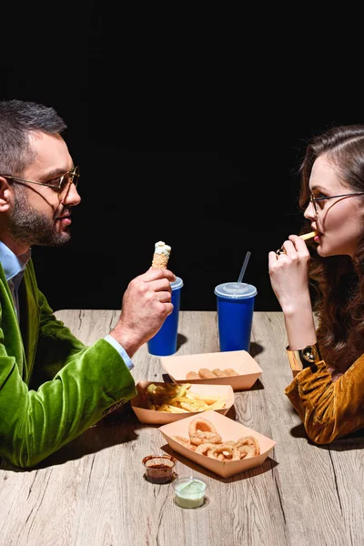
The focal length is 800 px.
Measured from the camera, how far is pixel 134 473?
2094 millimetres

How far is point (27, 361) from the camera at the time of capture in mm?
2609

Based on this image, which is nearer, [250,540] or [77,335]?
[250,540]

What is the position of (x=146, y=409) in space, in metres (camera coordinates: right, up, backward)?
(-0.10, -0.40, -2.32)

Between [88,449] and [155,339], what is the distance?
0.71m

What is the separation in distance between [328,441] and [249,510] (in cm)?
41

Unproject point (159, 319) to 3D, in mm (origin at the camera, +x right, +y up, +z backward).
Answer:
(-65, -136, -2334)

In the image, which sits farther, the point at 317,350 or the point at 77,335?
the point at 77,335

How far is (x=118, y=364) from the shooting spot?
2201 millimetres

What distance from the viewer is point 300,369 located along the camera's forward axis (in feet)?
8.02

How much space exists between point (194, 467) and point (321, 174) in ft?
3.22

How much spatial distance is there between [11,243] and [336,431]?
43.6 inches

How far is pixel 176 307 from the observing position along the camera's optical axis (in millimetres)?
2953

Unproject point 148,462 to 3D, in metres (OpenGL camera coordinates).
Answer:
(-0.09, -0.50, -2.11)

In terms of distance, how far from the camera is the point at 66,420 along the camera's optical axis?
213cm

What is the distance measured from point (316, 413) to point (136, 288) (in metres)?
0.63

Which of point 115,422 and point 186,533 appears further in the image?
point 115,422

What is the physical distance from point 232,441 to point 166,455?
0.18 meters

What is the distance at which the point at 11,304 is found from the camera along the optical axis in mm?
2318

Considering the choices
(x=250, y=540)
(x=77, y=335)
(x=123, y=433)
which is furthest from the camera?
(x=77, y=335)

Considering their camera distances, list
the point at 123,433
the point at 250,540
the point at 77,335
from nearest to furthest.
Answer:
the point at 250,540 → the point at 123,433 → the point at 77,335

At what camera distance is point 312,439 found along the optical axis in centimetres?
226

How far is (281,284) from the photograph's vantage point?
245 cm
